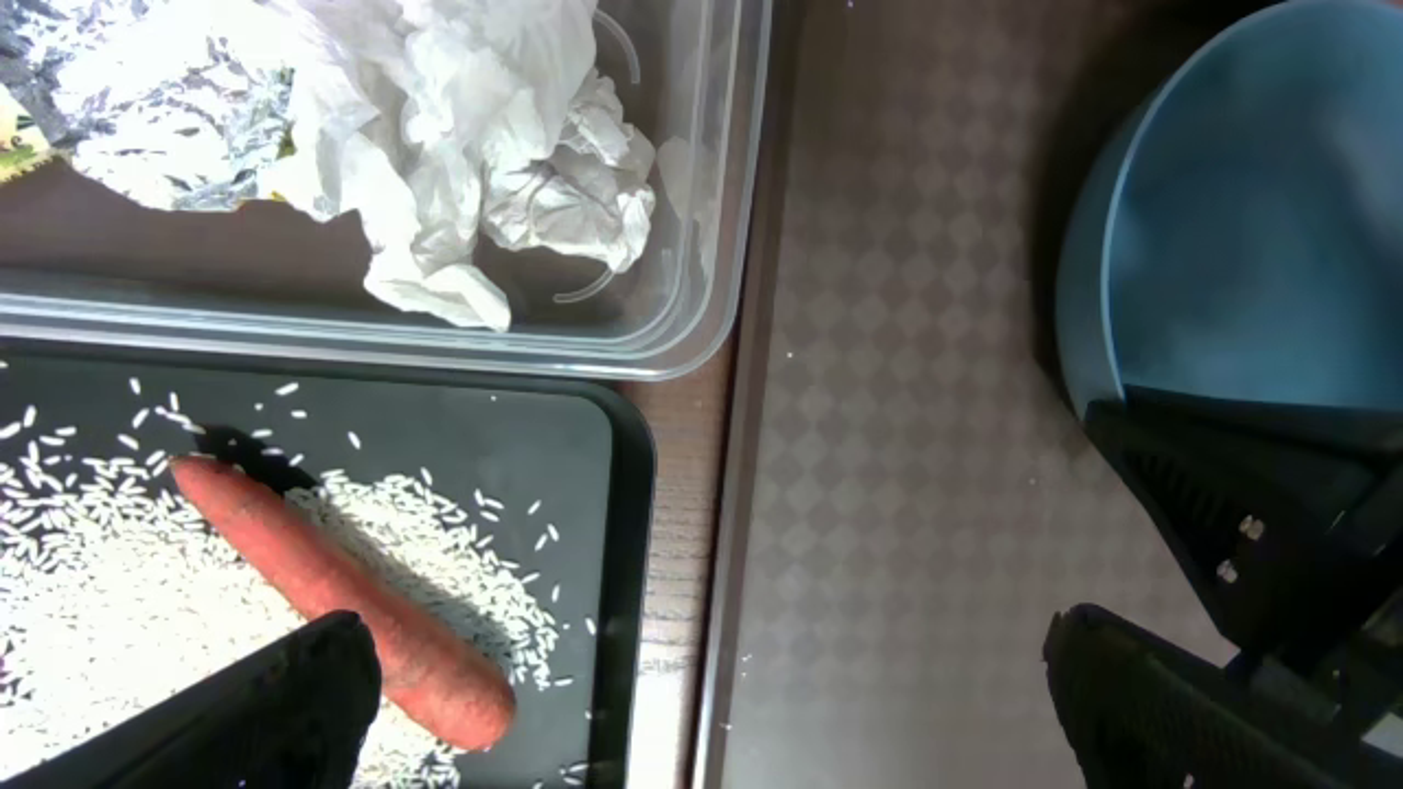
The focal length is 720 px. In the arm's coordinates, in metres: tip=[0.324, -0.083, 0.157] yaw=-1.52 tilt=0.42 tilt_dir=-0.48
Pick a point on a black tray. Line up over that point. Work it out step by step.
Black tray: at (533, 439)
Going straight down, the gripper lands at: (601, 446)
Error right in the image: about -0.023 m
Error up in the image: about 0.002 m
Image right, in the arm's axes = (cos(yaw), sin(yaw)) = (cos(-1.52), sin(-1.52)) = (0.051, -0.999)
Image up, in the arm's axes = (-sin(yaw), cos(yaw)) = (0.999, 0.051)
Move = error right * image right + error up * image up = -0.023 * (0.051, -0.999) + 0.002 * (0.999, 0.051) = (0.001, 0.023) m
Target = tip + move = (0.324, -0.083) + (0.001, 0.023) = (0.325, -0.060) m
Length of the move = sqrt(0.001^2 + 0.023^2) = 0.023 m
Already lined up (within 0.02 m)? 0.023 >= 0.02, so no
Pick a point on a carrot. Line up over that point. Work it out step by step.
Carrot: at (446, 682)
Going straight down, the gripper lands at: (601, 446)
Error right in the image: about -0.051 m
Error up in the image: about -0.072 m
Image right, in the arm's axes = (cos(yaw), sin(yaw)) = (cos(-1.52), sin(-1.52)) = (0.051, -0.999)
Image up, in the arm's axes = (-sin(yaw), cos(yaw)) = (0.999, 0.051)
Move = error right * image right + error up * image up = -0.051 * (0.051, -0.999) + (-0.072) * (0.999, 0.051) = (-0.075, 0.047) m
Target = tip + move = (0.324, -0.083) + (-0.075, 0.047) = (0.249, -0.036) m
Length of the move = sqrt((-0.075)^2 + 0.047^2) = 0.089 m
Already lined up (within 0.02 m)? 0.089 >= 0.02, so no
